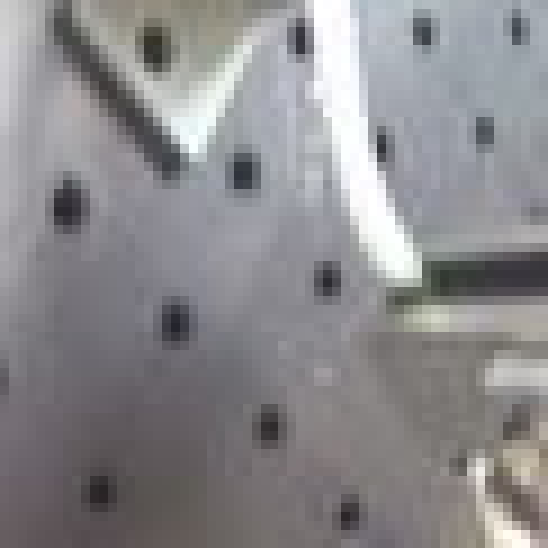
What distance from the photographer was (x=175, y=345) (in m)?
0.15

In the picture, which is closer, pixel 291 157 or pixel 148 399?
pixel 148 399

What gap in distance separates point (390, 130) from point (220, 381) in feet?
0.18

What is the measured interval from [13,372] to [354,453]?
0.232 feet

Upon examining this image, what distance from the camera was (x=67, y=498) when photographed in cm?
14.0

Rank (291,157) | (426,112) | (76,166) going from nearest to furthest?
(76,166)
(291,157)
(426,112)

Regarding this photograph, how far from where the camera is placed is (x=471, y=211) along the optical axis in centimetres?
20.2

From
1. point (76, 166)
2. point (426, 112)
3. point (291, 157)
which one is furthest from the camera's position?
point (426, 112)

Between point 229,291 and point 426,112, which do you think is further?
point 426,112

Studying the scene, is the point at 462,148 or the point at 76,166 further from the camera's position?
the point at 462,148

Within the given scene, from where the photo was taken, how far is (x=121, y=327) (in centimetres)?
14.7

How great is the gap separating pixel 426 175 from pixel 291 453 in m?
0.05

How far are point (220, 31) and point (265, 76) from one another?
0.045ft

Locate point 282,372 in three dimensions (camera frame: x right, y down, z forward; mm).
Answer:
(2, 13, 168)

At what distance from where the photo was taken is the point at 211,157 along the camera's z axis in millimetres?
159

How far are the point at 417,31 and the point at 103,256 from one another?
8.7cm

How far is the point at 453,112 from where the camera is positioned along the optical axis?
0.20 metres

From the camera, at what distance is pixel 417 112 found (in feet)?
0.63

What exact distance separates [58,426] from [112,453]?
1.0 centimetres

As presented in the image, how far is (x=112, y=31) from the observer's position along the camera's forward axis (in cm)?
14.2

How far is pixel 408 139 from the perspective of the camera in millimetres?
189

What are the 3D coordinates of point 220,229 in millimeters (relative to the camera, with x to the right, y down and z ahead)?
(-9, -6, 160)

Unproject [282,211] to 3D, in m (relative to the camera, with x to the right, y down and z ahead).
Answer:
(0.002, -0.008, 0.168)
